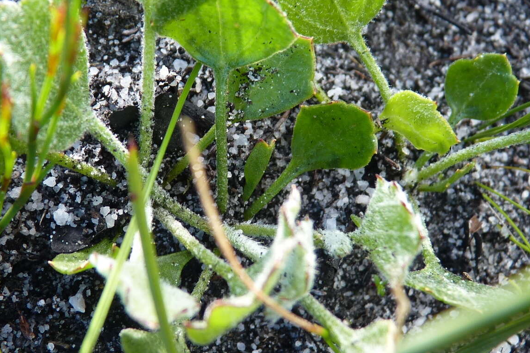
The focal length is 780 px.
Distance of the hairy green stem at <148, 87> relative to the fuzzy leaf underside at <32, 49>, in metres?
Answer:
0.019 metres
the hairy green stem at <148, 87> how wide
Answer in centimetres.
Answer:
0.2 centimetres
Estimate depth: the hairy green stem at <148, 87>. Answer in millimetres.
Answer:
105 millimetres
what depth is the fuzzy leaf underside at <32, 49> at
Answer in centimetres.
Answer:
9.2 centimetres
